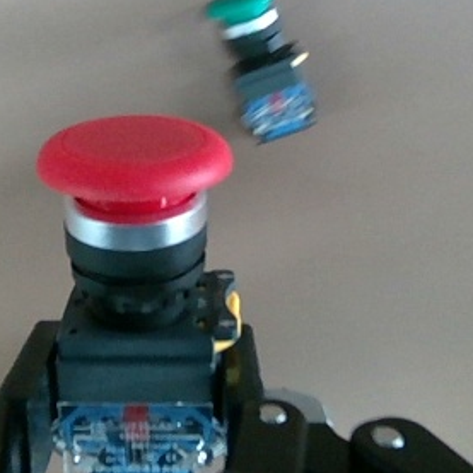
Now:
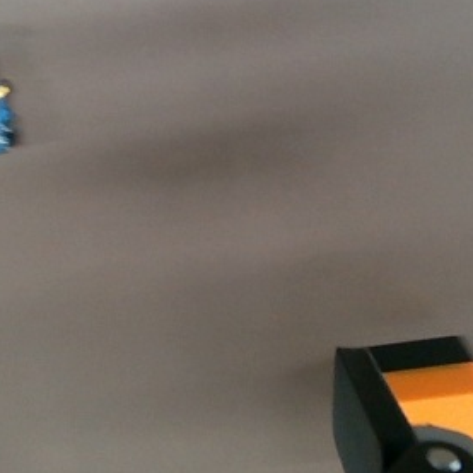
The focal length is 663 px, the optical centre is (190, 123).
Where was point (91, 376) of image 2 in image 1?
[388, 375]
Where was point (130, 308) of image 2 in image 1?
[436, 292]
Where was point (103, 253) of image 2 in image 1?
[405, 233]
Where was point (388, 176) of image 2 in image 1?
out of view
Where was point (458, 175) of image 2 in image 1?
out of view
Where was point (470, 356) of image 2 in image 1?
out of view
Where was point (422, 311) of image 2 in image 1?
out of view
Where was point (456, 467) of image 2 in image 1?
on the gripper
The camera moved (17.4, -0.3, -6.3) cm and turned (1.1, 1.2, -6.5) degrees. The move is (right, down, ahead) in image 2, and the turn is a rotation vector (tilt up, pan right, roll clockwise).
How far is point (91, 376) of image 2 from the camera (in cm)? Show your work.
Match in image 1: (388, 375)
Lens distortion: small
Corrected for the turn = (388, 375) rotated by (-1.1, -1.2, 6.5) degrees = (344, 408)
Parallax in x = 344 − 91 = 253 px
Pixels from centre = 344 − 190 = 154 px
Depth = (focal length × move right − pixels from centre × move ahead) ÷ parallax = (663 × 17.4 − 154 × (-6.3)) ÷ 253 = (11536.2 − (-970.2)) ÷ 253 = 12506.4 ÷ 253 = 49.4 cm
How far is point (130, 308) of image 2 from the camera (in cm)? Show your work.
Match in image 1: (436, 292)
Lens distortion: small
Corrected for the turn = (436, 292) rotated by (-1.1, -1.2, 6.5) degrees = (400, 330)
Parallax in x = 400 − 130 = 270 px
Pixels from centre = 400 − 190 = 210 px
Depth = (focal length × move right − pixels from centre × move ahead) ÷ parallax = (663 × 17.4 − 210 × (-6.3)) ÷ 270 = (11536.2 − (-1323)) ÷ 270 = 12859.2 ÷ 270 = 47.6 cm
